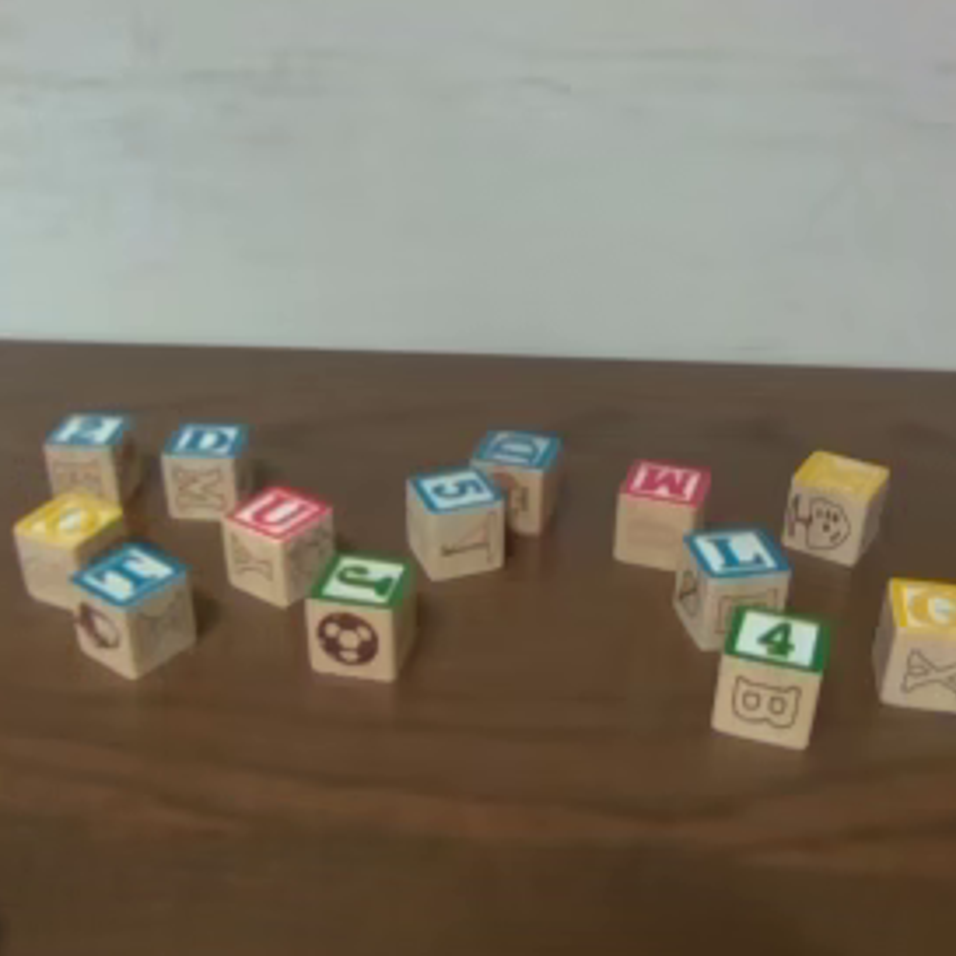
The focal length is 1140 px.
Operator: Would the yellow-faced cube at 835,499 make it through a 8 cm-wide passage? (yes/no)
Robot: Yes.
